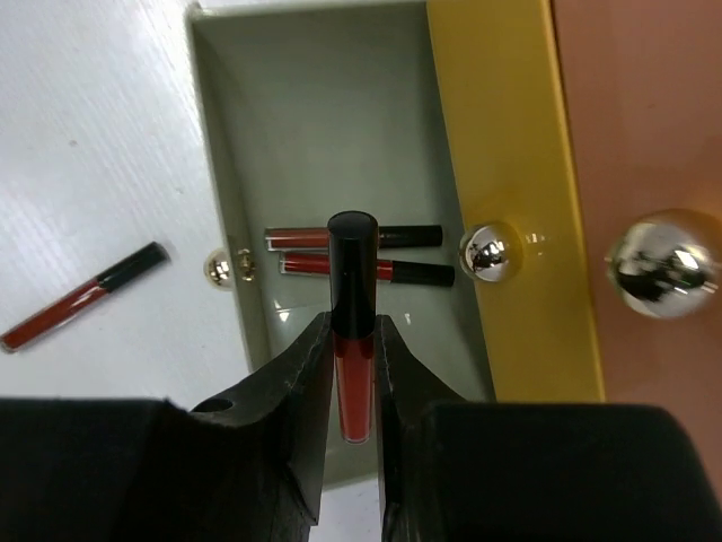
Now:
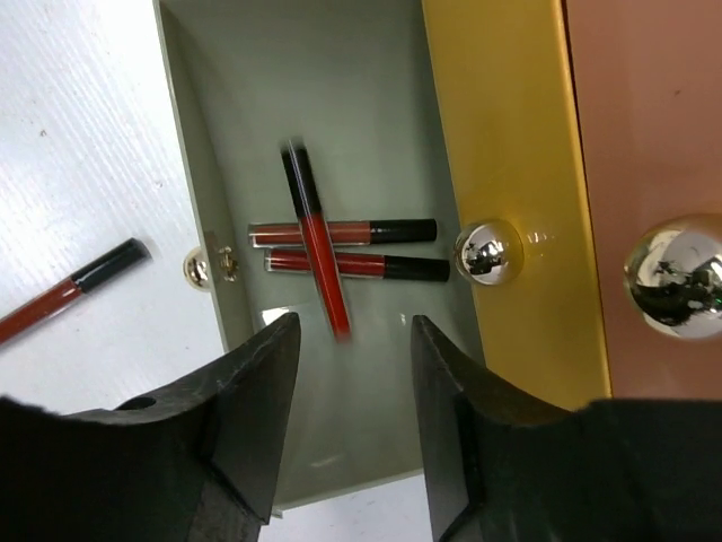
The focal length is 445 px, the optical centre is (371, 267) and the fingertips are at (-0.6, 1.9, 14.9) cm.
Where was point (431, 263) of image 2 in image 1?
[437, 269]
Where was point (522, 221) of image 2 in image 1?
[521, 223]
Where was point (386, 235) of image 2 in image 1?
[394, 240]
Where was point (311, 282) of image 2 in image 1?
[325, 284]
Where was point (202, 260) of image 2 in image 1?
[223, 261]
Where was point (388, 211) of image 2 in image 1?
[396, 217]
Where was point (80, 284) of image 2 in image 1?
[104, 285]
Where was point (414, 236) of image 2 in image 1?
[421, 241]
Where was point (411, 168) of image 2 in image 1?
[418, 176]
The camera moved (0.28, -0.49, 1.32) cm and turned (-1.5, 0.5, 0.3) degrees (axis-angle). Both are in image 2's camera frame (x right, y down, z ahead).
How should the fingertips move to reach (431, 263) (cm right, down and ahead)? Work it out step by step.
Match in image 1: (437, 269)
Lens distortion: small
Without the rotation = (437, 269) rotated by (1.5, -0.5, -0.3) degrees = (433, 257)
Parallax in y = 257 − 263 = -6 px, too small to triangulate
Depth ≈ 25.0 cm
Right of the camera = (x − centre x) × depth ÷ focal length = (431 − 371) × 25.0 ÷ 445 = 3.4 cm
Down from the camera = (y − centre y) × depth ÷ focal length = (263 − 267) × 25.0 ÷ 445 = -0.2 cm
From the fingertips = (right, down, depth) − fingertips = (3.4, -0.2, 25.0) − (-0.6, 1.9, 14.9) = (4.0, -2.1, 10.1) cm
Would the fingertips close on that exact spot? no
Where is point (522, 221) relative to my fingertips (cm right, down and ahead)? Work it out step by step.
Match in image 1: (521, 223)
Lens distortion: small
Without the rotation = (521, 223) rotated by (1.5, -0.5, -0.3) degrees = (517, 211)
Parallax in y = 211 − 221 = -10 px
Pixels from centre = 211 − 267 = -56 px
Depth = (focal length × move down − pixels from centre × move ahead) ÷ parallax = (445 × (-0.49) − (-56) × 1.32) ÷ (-10) = (-218.05 − (-73.92)) ÷ (-10) = -144.13 ÷ (-10) = 14.4 cm
Right of the camera = (x − centre x) × depth ÷ focal length = (522 − 371) × 14.4 ÷ 445 = 4.9 cm
Down from the camera = (y − centre y) × depth ÷ focal length = (221 − 267) × 14.4 ÷ 445 = -1.5 cm
From the fingertips = (right, down, depth) − fingertips = (4.9, -1.5, 14.4) − (-0.6, 1.9, 14.9) = (5.5, -3.4, -0.5) cm
Would the fingertips close on that exact spot? no
